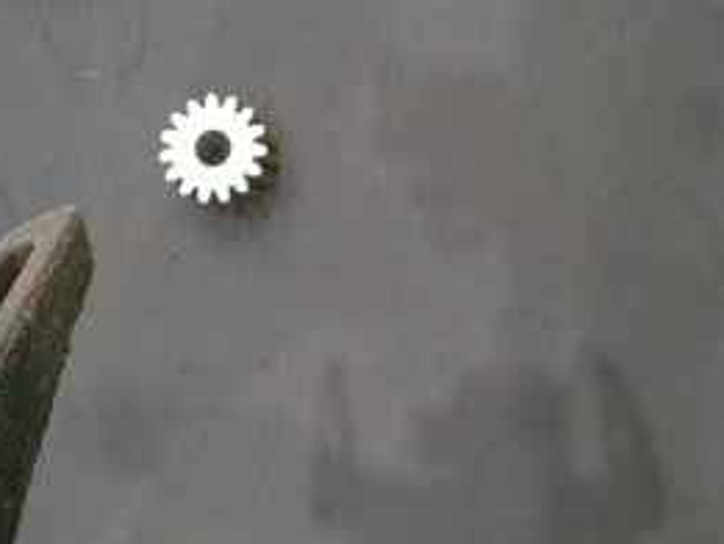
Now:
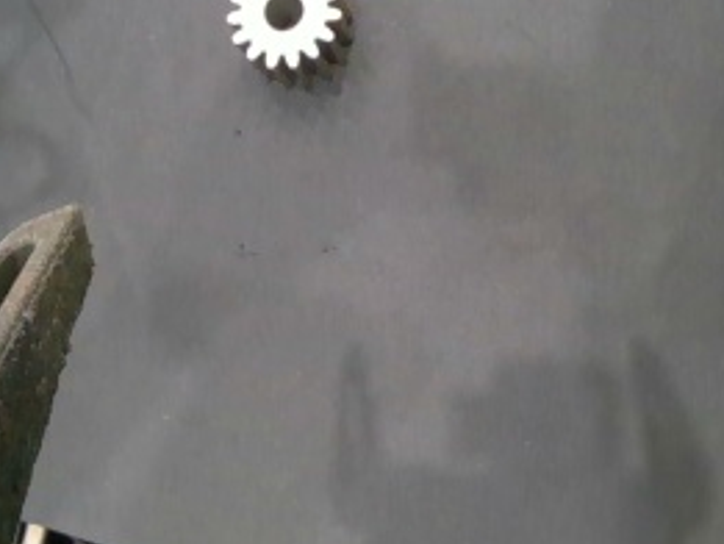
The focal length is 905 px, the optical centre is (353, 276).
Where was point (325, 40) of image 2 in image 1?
[253, 174]
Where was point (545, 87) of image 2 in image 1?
[459, 206]
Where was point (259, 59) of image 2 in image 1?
[191, 194]
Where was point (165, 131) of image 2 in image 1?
[105, 259]
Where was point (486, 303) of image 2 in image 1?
[416, 410]
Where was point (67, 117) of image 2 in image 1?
hidden
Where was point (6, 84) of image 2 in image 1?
out of view
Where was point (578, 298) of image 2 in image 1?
[500, 401]
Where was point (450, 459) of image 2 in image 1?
out of view
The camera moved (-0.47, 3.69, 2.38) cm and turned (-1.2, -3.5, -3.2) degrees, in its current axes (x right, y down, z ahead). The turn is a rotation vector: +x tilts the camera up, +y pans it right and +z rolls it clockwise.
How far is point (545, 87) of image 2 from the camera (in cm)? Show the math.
Match in image 1: (459, 206)
Lens distortion: small
With the camera's turn undone = (459, 206) rotated by (1.2, 3.5, 3.2) degrees = (520, 194)
Parallax in y = 194 - 87 = 107 px
Pixels from centre = 194 - 276 = -82 px
Depth = (focal length * move down - pixels from centre * move ahead) / parallax = (905 * 3.69 - (-82) * 2.38) / 107 = (3339.45 - (-195.16)) / 107 = 3534.61 / 107 = 33.0 cm
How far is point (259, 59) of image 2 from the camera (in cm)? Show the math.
Match in image 1: (191, 194)
Lens distortion: small
With the camera's turn undone = (191, 194) rotated by (1.2, 3.5, 3.2) degrees = (252, 168)
Parallax in y = 168 - 59 = 109 px
Pixels from centre = 168 - 276 = -108 px
Depth = (focal length * move down - pixels from centre * move ahead) / parallax = (905 * 3.69 - (-108) * 2.38) / 109 = (3339.45 - (-257.04)) / 109 = 3596.49 / 109 = 33.0 cm
